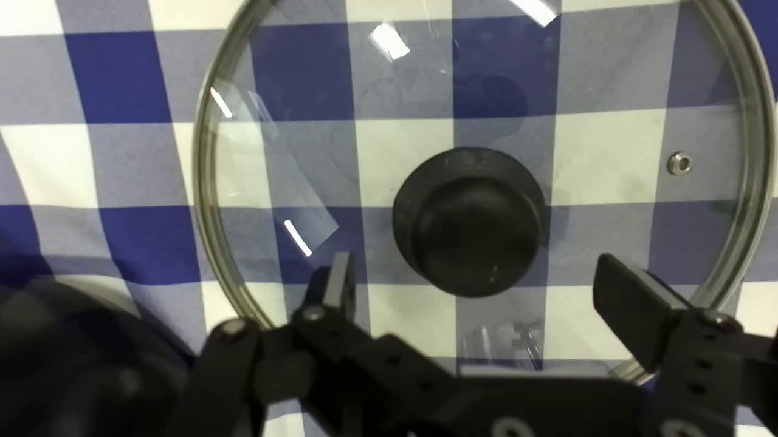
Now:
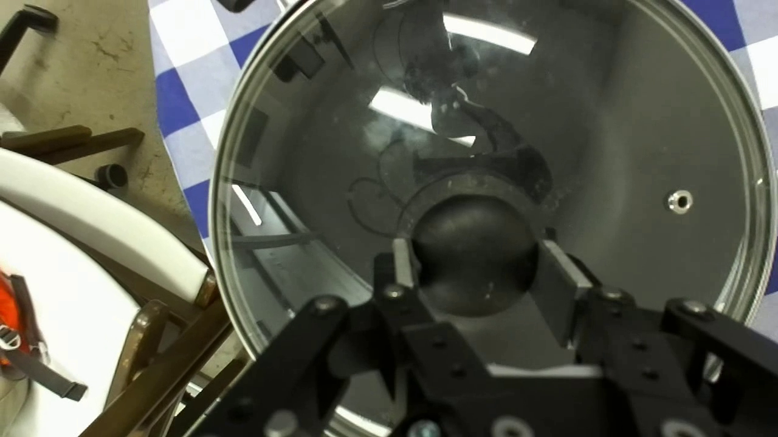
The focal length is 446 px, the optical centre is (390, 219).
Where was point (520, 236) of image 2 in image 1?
moved
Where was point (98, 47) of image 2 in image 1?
out of view
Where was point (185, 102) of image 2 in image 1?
out of view
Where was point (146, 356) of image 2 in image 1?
out of view
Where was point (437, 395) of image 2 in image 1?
on the gripper
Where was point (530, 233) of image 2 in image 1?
moved
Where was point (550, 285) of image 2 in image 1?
on the gripper
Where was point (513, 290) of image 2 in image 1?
moved
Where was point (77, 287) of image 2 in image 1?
out of view
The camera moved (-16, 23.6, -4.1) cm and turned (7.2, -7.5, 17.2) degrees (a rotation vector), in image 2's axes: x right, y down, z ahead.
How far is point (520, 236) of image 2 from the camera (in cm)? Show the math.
In image 1: it moved, so can't triangulate
Estimated depth ~ 15.8 cm
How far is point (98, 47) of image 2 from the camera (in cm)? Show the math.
In image 1: out of view, so can't triangulate
Estimated depth ~ 105.5 cm
